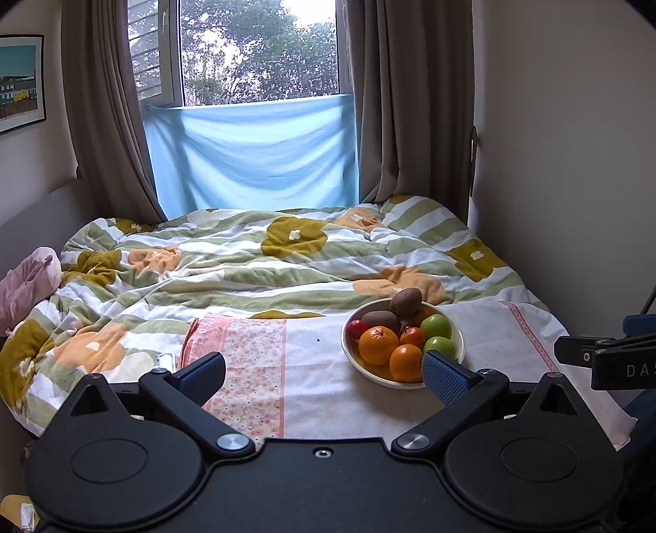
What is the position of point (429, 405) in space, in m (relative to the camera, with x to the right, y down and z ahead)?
(0.150, 0.170, 0.389)

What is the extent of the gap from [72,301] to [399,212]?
1366mm

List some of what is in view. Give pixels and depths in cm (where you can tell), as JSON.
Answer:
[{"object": "bed", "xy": [246, 261], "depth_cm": 108.8}, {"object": "window", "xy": [258, 48]}]

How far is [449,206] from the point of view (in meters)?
1.536

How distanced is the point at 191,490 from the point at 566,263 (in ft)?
3.990

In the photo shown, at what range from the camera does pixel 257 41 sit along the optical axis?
1195mm

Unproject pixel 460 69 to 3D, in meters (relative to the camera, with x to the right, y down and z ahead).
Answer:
(0.682, -1.072, 1.127)

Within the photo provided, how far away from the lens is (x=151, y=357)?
71.9 cm

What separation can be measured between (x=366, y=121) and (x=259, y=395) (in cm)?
127.1

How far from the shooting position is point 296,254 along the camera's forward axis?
42.39 inches

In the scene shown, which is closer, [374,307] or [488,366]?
[488,366]

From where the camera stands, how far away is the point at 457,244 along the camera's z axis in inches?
44.09

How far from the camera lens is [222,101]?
135.6cm

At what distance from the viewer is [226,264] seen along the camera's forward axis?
1.057 metres

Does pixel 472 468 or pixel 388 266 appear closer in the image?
pixel 472 468

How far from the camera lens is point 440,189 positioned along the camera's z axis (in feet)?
4.868

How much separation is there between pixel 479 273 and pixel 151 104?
5.857ft

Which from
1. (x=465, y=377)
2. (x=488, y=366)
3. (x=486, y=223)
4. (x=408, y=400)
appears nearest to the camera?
(x=465, y=377)
